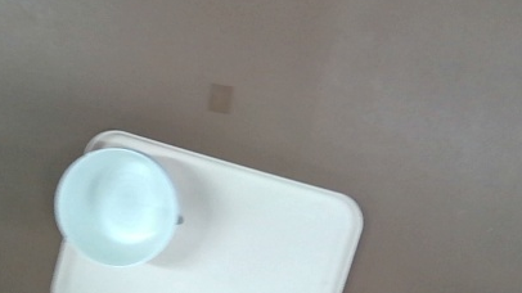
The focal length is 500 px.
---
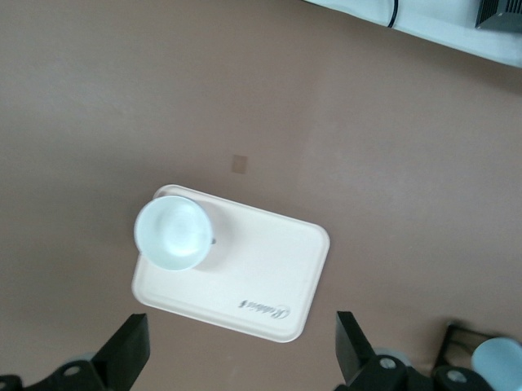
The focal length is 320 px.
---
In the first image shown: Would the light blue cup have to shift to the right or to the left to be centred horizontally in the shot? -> right
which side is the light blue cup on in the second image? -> left
